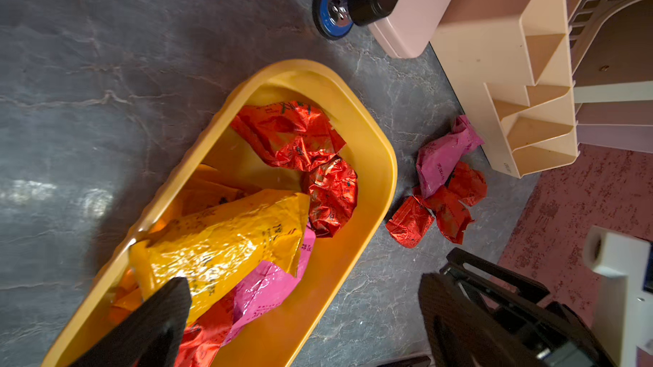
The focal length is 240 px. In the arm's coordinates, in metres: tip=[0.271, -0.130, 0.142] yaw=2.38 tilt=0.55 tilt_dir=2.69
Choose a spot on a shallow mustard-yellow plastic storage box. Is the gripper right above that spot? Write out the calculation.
Shallow mustard-yellow plastic storage box: at (270, 342)
Where the gripper would land: (253, 210)
Gap right in the picture ~ 0.014 m
Gap up in the picture ~ -0.143 m
Picture right, in the arm's axes = (cos(yaw), sin(yaw)) = (cos(2.38), sin(2.38)) = (-0.724, 0.690)
Picture up, in the arm's axes = (-sin(yaw), cos(yaw)) = (-0.690, -0.724)
Move = gap right * picture right + gap up * picture up = 0.014 * (-0.724, 0.690) + (-0.143) * (-0.690, -0.724) = (0.089, 0.113) m
Target = tip + move = (0.271, -0.130) + (0.089, 0.113) = (0.360, -0.017) m
Length of the move = sqrt(0.089**2 + 0.113**2) = 0.144 m
Lined up (within 0.02 m)? 0.144 >= 0.02, so no
